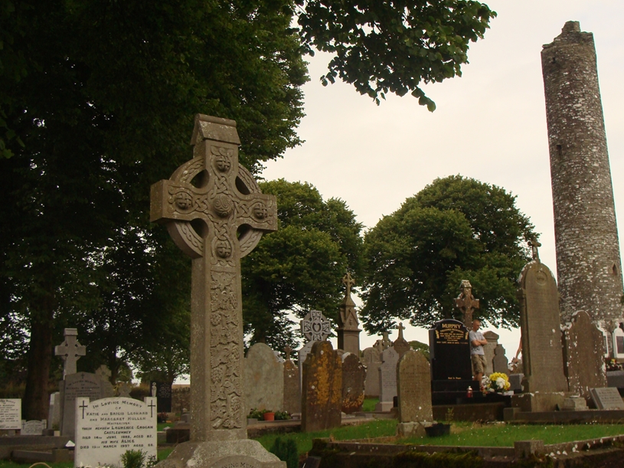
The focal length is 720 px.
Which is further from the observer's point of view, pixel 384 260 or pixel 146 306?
pixel 384 260

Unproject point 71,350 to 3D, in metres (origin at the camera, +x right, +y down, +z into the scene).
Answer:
(-6.71, 3.25, 20.10)

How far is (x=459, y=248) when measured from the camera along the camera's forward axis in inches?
1575

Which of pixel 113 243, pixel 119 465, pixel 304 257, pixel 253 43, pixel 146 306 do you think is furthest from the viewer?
pixel 304 257

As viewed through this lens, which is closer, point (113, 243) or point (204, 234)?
point (204, 234)

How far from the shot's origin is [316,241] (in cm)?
3690

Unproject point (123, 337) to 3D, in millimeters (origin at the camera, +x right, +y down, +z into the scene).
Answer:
(-6899, 3785, 26422)

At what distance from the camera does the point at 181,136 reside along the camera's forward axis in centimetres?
1276

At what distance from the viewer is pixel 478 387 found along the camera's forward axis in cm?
1763

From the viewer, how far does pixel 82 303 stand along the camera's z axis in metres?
16.8

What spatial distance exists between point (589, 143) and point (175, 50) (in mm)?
29860

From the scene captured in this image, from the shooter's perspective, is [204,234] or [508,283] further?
[508,283]

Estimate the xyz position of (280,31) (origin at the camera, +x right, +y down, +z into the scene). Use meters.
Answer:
(-0.68, -4.38, 15.56)

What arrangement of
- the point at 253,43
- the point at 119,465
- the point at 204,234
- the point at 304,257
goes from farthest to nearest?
the point at 304,257, the point at 253,43, the point at 119,465, the point at 204,234

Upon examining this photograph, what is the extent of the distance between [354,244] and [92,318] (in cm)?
1624

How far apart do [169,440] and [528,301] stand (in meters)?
8.26

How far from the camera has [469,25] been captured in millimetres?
9687

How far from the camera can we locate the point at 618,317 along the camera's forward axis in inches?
1379

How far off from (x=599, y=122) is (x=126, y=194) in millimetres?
29199

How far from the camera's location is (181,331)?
2882cm

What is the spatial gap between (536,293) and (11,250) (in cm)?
1097

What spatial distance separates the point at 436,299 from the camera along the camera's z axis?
1594 inches

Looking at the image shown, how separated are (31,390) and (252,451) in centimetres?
1402
